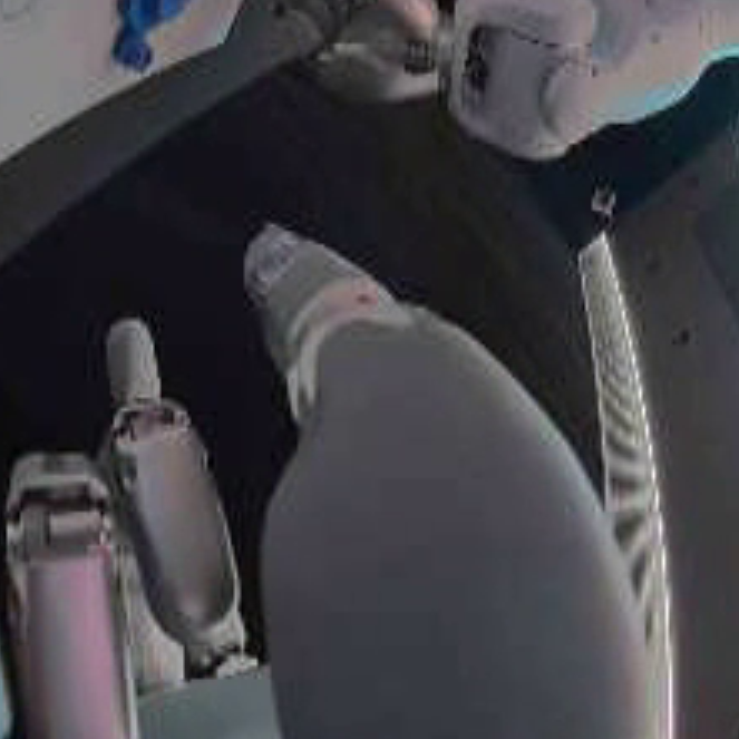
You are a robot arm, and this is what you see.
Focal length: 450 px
<question>So is point (616, 192) further from the camera than 6m, would you say?
Options: No | Yes</question>
<answer>No</answer>
<question>What is the distance between the camera and point (643, 285)?
Options: 4.6m | 9.7m | 2.2m</question>
<answer>2.2m</answer>
<question>Which of the two, point (35, 175) or point (45, 11), is further from the camera?
Options: point (35, 175) | point (45, 11)</question>
<answer>point (35, 175)</answer>
